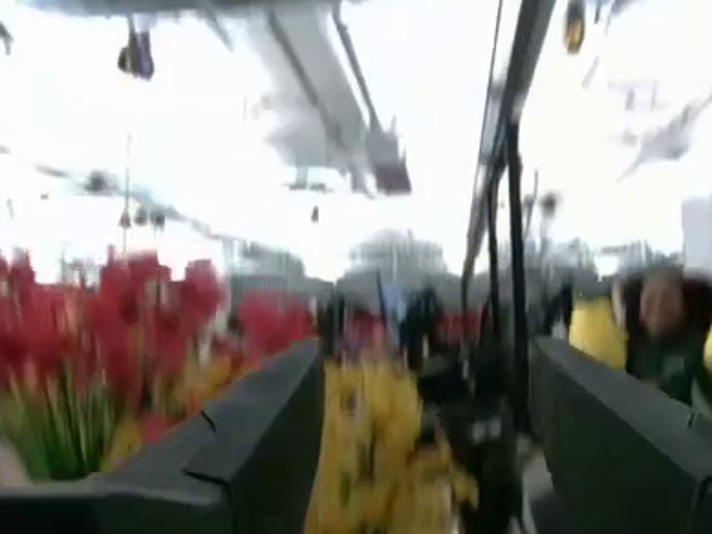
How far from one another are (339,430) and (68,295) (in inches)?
6.28

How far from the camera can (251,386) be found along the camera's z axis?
3.25 inches

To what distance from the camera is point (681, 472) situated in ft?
0.20

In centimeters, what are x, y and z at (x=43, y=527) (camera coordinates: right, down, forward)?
(-1.8, 1.5, 3.5)

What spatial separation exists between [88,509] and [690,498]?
0.06m

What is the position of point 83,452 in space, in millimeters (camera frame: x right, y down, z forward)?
(-143, 97, 316)

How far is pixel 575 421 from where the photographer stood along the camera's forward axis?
0.281 ft

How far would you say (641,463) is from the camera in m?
0.07

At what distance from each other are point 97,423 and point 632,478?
29.8cm

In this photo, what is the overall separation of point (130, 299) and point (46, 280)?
0.173ft

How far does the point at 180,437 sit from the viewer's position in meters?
0.07

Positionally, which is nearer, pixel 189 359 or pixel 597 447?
pixel 597 447

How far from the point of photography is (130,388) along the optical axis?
0.31m

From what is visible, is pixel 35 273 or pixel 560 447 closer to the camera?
pixel 560 447

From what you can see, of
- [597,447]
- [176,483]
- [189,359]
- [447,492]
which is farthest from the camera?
[189,359]

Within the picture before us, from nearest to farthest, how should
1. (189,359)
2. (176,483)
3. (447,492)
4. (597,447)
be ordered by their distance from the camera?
(176,483) < (597,447) < (447,492) < (189,359)

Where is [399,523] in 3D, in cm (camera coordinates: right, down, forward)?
(1.9, 11.1, 25.6)

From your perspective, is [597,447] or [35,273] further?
[35,273]

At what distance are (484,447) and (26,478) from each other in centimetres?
42.3

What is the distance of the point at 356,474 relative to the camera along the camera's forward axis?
10.68 inches

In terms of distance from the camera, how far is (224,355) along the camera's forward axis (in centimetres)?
34.6

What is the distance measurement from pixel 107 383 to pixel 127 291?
0.157 ft

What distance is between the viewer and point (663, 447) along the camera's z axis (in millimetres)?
65
